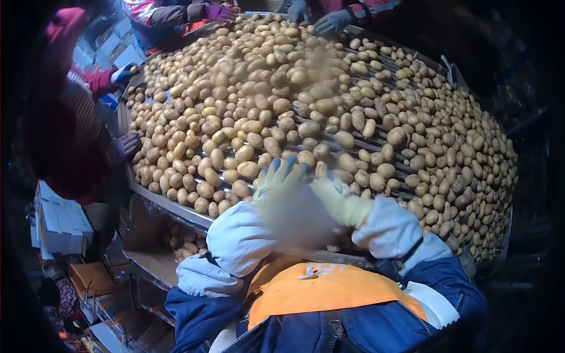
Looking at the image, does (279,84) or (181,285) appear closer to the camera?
(181,285)

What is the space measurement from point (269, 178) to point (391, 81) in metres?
0.656

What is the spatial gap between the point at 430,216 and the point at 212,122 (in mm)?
711

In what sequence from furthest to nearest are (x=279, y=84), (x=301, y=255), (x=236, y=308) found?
(x=279, y=84), (x=301, y=255), (x=236, y=308)

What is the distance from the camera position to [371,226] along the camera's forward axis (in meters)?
0.287

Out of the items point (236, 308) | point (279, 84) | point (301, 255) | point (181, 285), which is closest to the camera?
point (236, 308)

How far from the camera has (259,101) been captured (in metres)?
0.513

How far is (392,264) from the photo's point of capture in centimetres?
28.1

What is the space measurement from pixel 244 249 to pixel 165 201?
34.3cm

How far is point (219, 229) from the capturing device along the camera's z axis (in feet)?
0.979

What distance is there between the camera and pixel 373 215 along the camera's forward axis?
0.292 metres

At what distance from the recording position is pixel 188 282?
0.802ft

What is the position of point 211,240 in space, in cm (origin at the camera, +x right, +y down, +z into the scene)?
(-13.0, 12.3, 29.4)

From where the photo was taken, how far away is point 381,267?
284 mm

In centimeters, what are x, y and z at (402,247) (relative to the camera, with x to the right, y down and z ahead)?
(22.0, 13.6, 25.8)

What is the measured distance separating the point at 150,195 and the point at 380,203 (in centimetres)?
62.7

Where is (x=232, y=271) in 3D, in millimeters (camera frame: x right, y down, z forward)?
(-88, 172, 275)

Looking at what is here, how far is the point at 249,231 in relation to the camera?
0.302 m

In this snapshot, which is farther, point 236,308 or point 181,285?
point 181,285

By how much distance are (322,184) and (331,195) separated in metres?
0.047

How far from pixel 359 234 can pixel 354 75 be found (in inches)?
22.40

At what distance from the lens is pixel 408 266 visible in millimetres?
245
